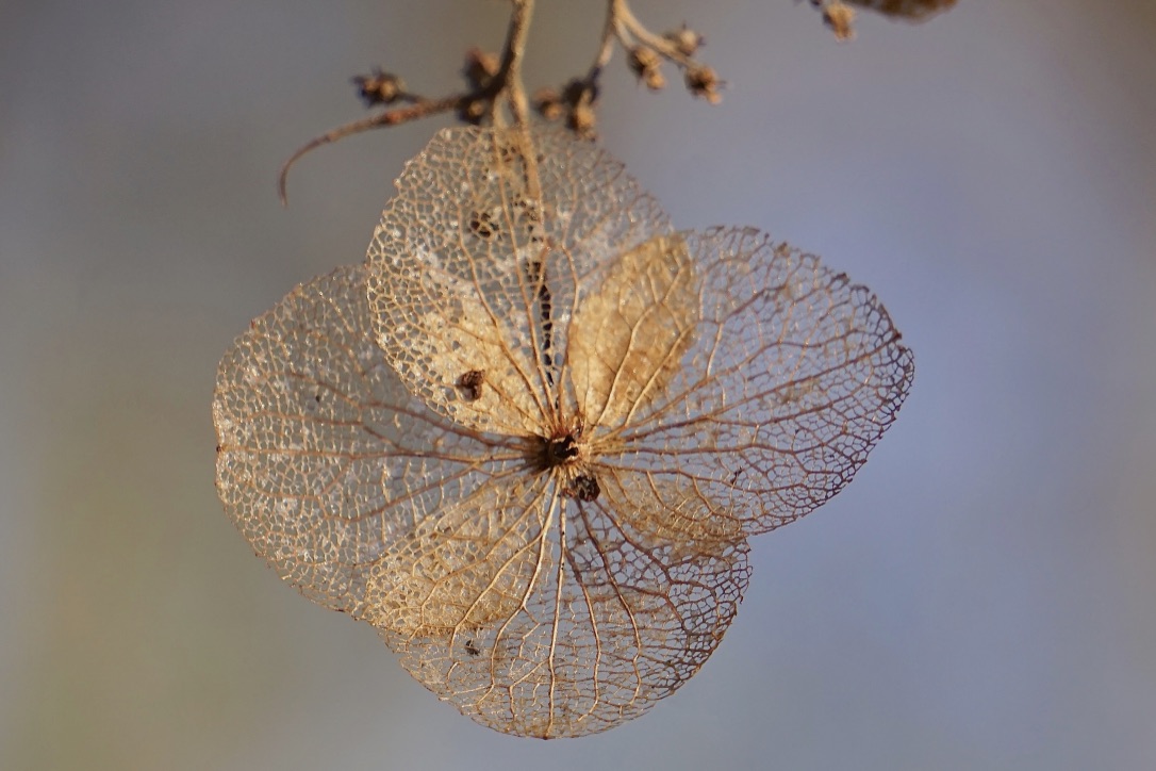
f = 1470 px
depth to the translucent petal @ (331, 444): 7.1 centimeters.
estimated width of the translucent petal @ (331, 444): 1.6 centimeters.
